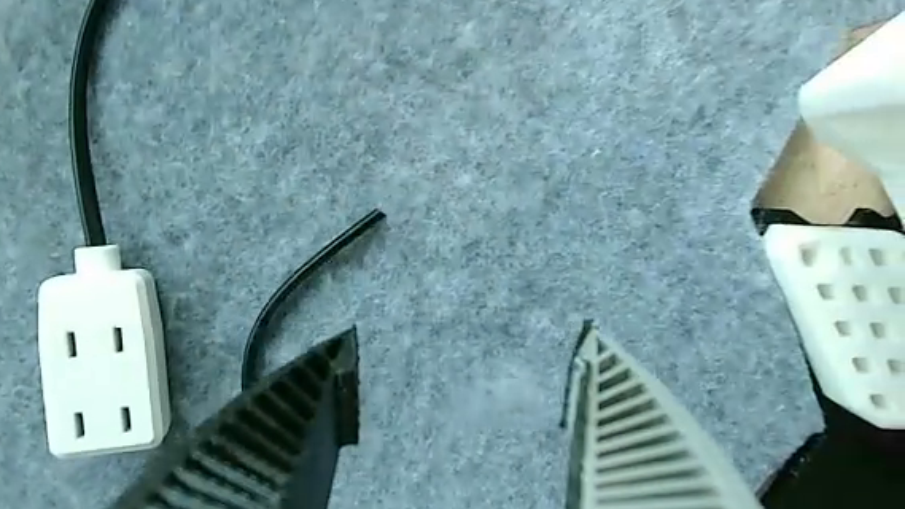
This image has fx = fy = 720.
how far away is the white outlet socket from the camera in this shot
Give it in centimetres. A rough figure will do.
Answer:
19 cm
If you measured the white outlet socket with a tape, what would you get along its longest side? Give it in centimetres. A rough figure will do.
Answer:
6 cm
